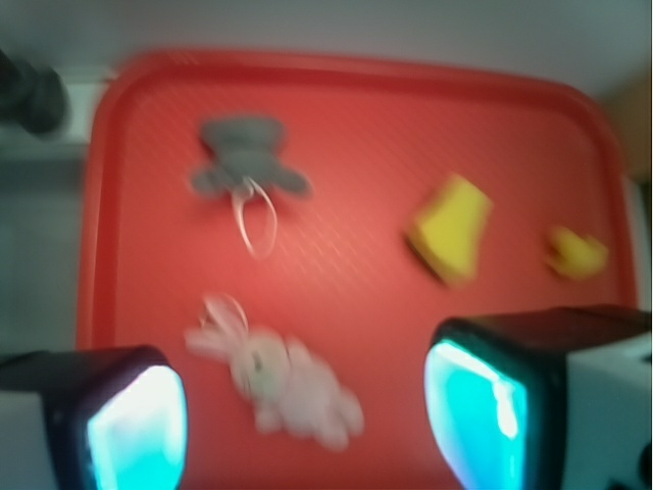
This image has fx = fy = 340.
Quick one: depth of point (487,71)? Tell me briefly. It's about 24.6 cm away.
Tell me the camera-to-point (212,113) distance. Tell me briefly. Approximately 22.4 cm.
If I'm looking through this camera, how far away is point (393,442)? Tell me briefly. Maybe 21.4 cm.
